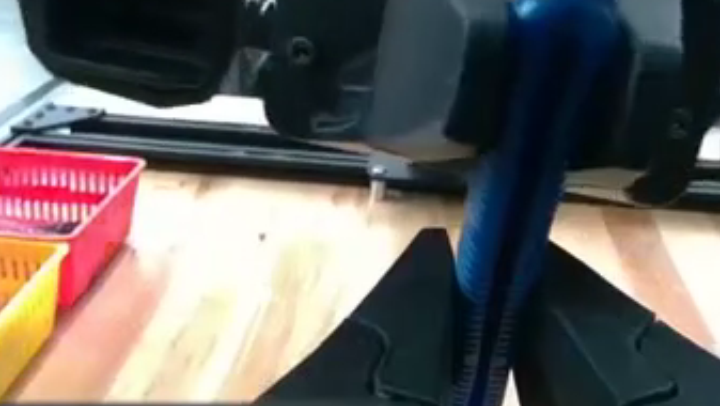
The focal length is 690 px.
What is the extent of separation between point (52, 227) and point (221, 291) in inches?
5.21

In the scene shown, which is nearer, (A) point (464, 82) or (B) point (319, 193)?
(A) point (464, 82)

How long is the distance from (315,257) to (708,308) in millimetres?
276

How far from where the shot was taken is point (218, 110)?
730 mm

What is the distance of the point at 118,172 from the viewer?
1.675ft

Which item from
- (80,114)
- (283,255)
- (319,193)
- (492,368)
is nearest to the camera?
(492,368)

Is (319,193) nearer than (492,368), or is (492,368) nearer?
(492,368)

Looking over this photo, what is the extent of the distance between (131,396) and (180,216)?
0.626 ft

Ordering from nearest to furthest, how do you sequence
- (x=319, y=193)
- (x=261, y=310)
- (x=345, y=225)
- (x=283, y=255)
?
(x=261, y=310), (x=283, y=255), (x=345, y=225), (x=319, y=193)

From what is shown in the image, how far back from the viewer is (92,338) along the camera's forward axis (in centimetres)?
42.8

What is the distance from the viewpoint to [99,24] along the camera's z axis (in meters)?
0.150

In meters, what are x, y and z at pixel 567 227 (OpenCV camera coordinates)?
(0.169, 0.020, 0.554)

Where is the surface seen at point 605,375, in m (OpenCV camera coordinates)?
(0.023, 0.016, 0.064)

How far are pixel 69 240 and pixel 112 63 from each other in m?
0.293

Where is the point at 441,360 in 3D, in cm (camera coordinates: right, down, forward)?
(0.8, 1.5, 6.9)

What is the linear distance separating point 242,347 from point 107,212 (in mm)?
128

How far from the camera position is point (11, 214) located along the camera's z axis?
50.7cm

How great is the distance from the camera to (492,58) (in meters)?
0.068

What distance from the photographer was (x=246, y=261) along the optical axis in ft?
1.645

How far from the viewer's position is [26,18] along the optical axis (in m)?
0.140

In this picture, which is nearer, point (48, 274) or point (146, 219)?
point (48, 274)

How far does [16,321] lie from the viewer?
14.41 inches

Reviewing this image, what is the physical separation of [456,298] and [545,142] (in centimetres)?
2.5
